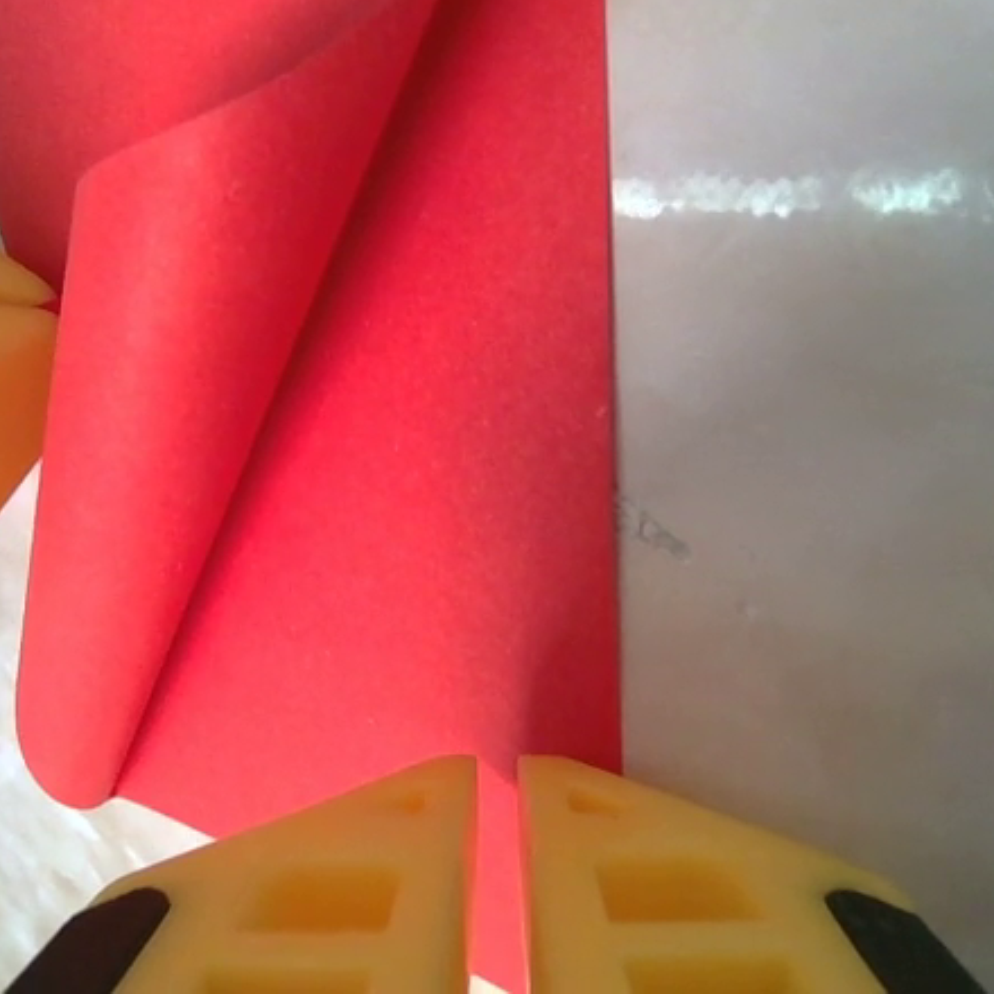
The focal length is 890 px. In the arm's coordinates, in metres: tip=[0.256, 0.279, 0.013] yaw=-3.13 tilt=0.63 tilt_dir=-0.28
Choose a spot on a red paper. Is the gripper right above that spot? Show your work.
Red paper: pixel (301, 141)
Where the gripper would land: (514, 785)
Gap right in the picture ≈ -0.012 m
Gap up in the picture ≈ 0.065 m
Picture right, in the arm's axes = (cos(yaw), sin(yaw)) = (cos(-3.13), sin(-3.13)) = (-1.000, -0.012)
Picture up, in the arm's axes = (-sin(yaw), cos(yaw)) = (0.012, -1.000)
Move = gap right * picture right + gap up * picture up = -0.012 * (-1.000, -0.012) + 0.065 * (0.012, -1.000) = (0.013, -0.065) m
New position = tip + move = (0.256, 0.279) + (0.013, -0.065) = (0.269, 0.214) m
Distance to move = sqrt(0.013^2 + (-0.065)^2) = 0.066 m
Lined up (within 0.02 m)? 0.066 >= 0.02, so no
